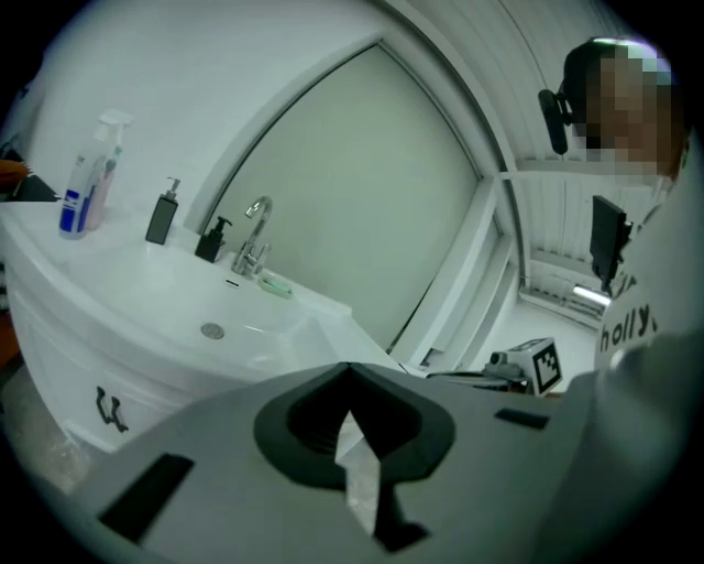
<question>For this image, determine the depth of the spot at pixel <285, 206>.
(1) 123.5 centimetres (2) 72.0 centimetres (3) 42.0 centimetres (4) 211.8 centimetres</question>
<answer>2</answer>
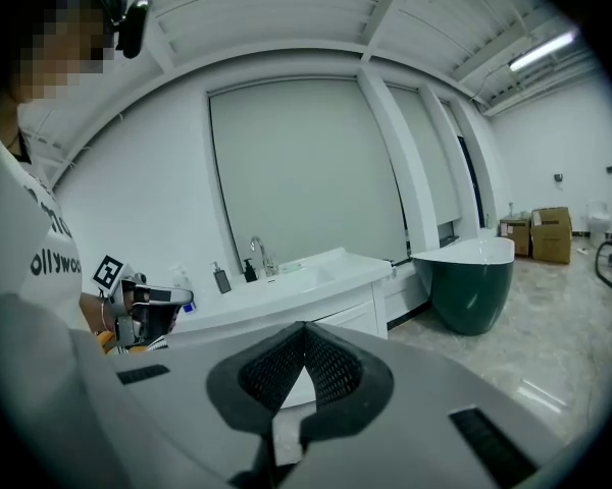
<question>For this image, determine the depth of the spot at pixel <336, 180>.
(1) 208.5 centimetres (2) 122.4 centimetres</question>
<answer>2</answer>
